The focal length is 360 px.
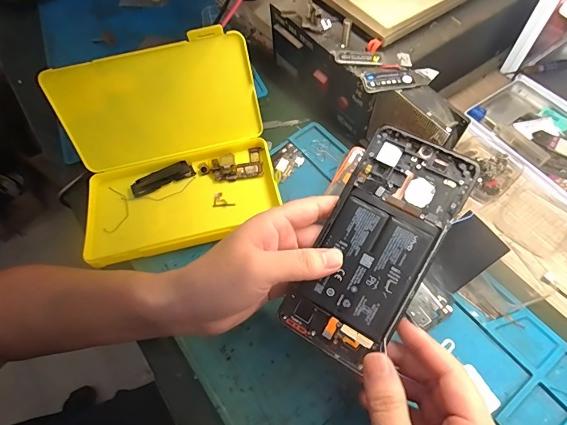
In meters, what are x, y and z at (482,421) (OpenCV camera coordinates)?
(0.106, 0.111, 0.190)

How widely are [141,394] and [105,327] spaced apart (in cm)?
29.3

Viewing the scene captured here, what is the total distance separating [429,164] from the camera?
0.827 ft

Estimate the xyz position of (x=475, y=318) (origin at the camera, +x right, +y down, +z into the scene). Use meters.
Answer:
(0.161, 0.088, 0.298)

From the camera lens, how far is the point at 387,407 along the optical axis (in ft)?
0.656

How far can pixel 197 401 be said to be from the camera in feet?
0.939

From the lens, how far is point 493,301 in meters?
0.302

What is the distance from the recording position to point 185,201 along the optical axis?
370 mm

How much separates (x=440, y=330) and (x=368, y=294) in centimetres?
9.8

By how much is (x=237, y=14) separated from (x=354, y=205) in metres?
0.396

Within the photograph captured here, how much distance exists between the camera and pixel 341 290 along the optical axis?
0.250 metres

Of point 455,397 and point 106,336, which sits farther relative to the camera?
point 106,336

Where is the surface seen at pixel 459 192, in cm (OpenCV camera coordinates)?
(12.1, -1.4, 24.3)

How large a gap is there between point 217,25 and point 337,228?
0.706ft

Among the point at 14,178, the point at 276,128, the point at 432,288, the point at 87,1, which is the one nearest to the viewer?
the point at 432,288

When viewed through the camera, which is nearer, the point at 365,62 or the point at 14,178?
the point at 365,62

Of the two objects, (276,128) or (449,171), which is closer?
(449,171)

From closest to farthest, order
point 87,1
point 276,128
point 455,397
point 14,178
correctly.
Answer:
point 455,397, point 276,128, point 87,1, point 14,178

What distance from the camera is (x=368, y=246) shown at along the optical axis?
0.250m

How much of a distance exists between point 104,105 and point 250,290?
26.4 centimetres

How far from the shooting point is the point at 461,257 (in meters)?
0.305

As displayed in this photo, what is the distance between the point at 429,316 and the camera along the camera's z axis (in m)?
0.302

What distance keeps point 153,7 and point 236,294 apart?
0.524 metres
